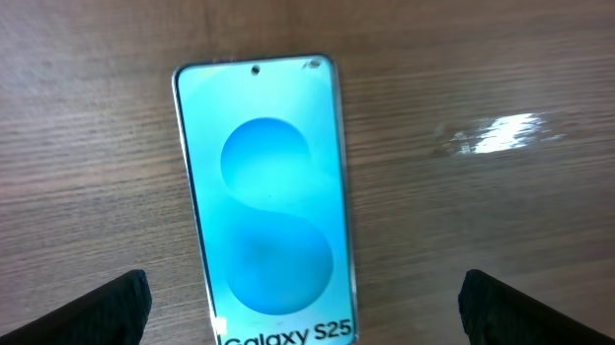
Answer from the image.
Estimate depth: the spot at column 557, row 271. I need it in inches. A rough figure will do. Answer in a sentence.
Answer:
The depth at the spot at column 557, row 271 is 7 in.
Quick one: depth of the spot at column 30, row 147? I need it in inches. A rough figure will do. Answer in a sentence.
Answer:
The z-distance from the camera to the spot at column 30, row 147 is 5 in.
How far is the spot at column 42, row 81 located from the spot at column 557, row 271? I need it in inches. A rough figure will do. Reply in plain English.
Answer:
Straight-line distance, the spot at column 42, row 81 to the spot at column 557, row 271: 11 in.
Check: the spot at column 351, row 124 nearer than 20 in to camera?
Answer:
Yes.
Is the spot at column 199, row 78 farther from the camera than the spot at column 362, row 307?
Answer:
No.
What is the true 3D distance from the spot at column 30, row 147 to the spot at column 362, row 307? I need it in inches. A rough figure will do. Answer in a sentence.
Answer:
Measured point to point, the spot at column 30, row 147 and the spot at column 362, row 307 are 7 in apart.
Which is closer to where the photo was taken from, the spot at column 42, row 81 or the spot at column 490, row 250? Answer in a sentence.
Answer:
Of the spot at column 42, row 81 and the spot at column 490, row 250, nearest the camera position is the spot at column 42, row 81.
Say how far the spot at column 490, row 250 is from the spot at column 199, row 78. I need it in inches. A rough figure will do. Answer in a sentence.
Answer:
In the real scene, the spot at column 490, row 250 and the spot at column 199, row 78 are separated by 7 in, point to point.
